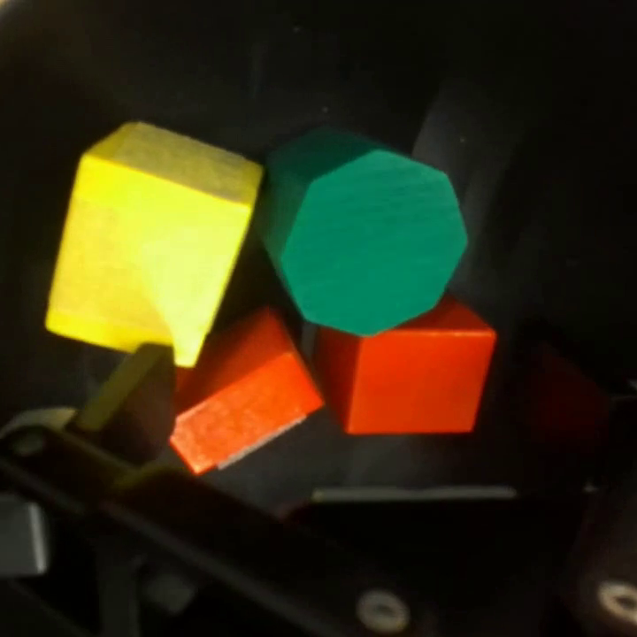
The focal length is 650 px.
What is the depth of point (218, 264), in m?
0.131
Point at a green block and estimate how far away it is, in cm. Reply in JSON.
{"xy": [362, 231], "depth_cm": 12.8}
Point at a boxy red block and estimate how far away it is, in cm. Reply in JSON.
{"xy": [401, 377], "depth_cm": 14.9}
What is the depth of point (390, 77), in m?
0.154
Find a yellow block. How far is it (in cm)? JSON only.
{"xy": [165, 191], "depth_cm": 12.3}
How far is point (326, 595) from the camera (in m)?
0.069
